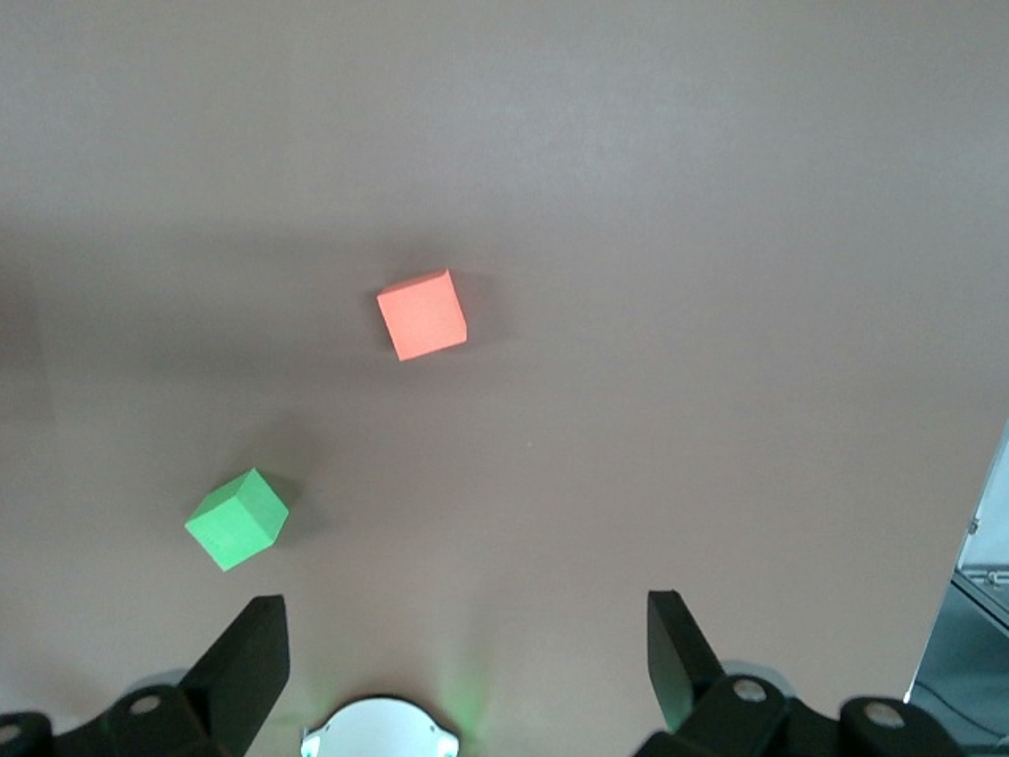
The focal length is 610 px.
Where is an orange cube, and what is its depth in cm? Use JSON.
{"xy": [421, 311], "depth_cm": 52.9}
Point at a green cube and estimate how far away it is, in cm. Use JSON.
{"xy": [240, 519], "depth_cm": 57.7}
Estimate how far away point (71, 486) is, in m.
0.618
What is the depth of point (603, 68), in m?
0.531
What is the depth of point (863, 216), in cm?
58.7
